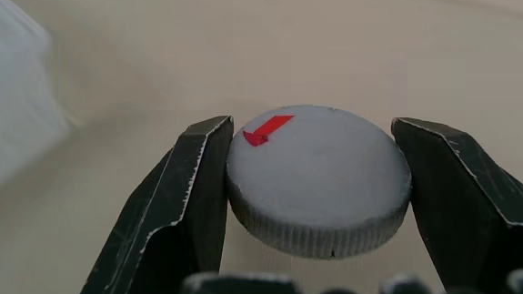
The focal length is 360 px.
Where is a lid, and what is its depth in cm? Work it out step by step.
Location: (316, 177)
Edges: (226, 174), (410, 190)
Span in pixels = sqrt((410 - 226)**2 + (190 - 174)**2) = 185 px
Actual span ~ 4.3 cm
Depth = focal length * actual span / span in pixels = 360 * 4.3 / 185 = 8.4 cm
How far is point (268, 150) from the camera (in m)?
0.09
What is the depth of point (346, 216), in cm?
7.4
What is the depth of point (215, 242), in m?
0.07
